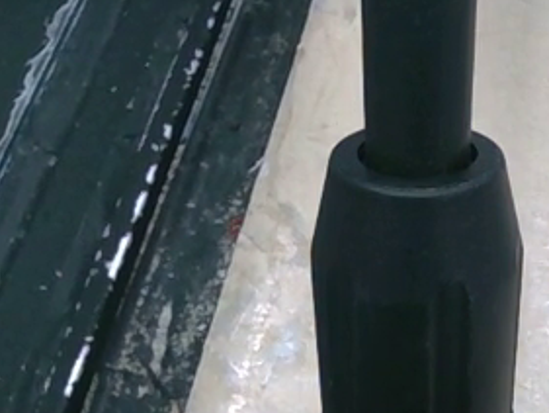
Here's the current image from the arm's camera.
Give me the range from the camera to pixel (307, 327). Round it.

I'd say 0.30 m.

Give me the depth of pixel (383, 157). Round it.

I'd say 0.09 m.

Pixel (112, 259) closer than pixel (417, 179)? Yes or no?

No

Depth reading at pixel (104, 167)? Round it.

About 0.35 m.

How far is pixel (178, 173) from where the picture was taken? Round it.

0.35 m, roughly.

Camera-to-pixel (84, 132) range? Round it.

It's 0.36 m away.

